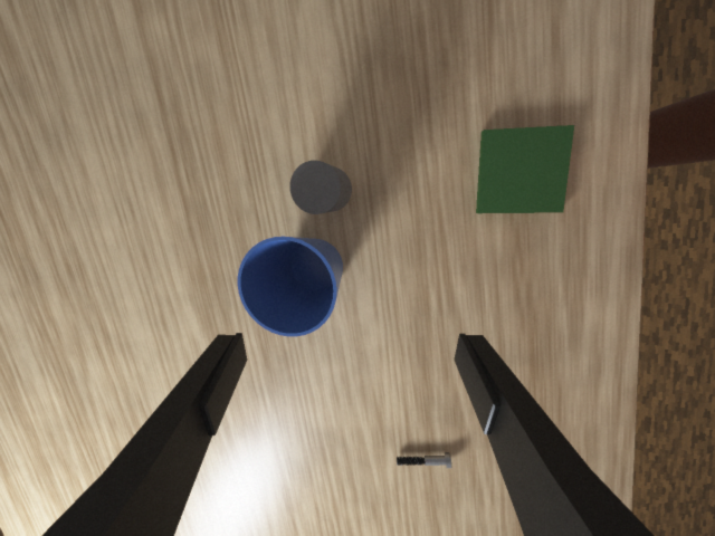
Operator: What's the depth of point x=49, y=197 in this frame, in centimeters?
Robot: 37.1cm.
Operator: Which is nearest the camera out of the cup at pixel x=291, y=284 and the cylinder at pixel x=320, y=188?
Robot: The cylinder.
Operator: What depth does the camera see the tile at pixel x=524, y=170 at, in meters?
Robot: 0.274m.
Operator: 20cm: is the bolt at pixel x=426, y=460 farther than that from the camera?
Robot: Yes.
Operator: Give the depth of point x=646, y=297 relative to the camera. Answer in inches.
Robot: 45.0in.
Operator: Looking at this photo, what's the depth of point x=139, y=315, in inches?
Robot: 15.3in.
